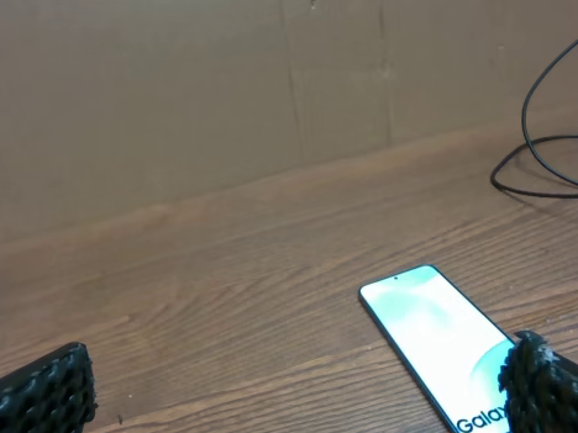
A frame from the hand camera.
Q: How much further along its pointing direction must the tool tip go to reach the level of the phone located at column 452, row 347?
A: 0.149 m
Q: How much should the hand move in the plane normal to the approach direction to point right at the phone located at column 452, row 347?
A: 0.119 m to the right, 0.135 m down
